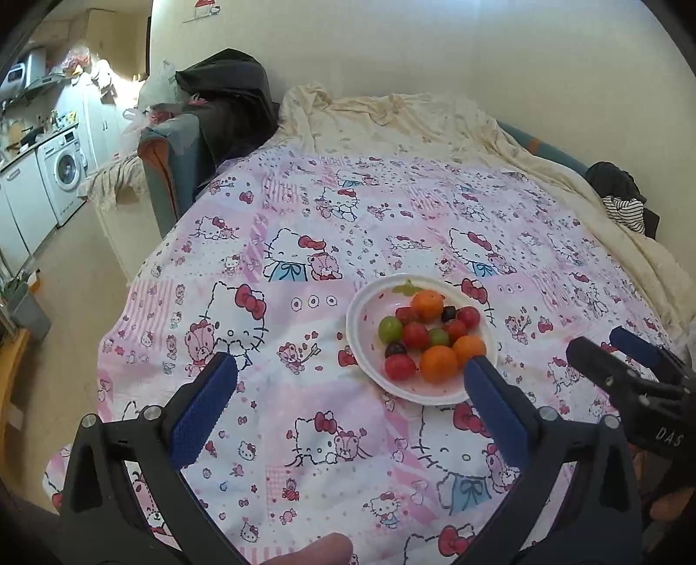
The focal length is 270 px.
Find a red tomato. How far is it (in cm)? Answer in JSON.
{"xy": [414, 336], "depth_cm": 30.0}
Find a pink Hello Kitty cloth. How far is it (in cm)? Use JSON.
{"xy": [257, 275], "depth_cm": 34.8}
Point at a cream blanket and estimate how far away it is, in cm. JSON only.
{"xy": [431, 126], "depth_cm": 120.6}
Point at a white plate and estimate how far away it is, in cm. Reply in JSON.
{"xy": [375, 300], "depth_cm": 35.8}
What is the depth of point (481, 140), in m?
1.18
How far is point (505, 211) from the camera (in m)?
0.62
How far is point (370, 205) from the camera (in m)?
0.55
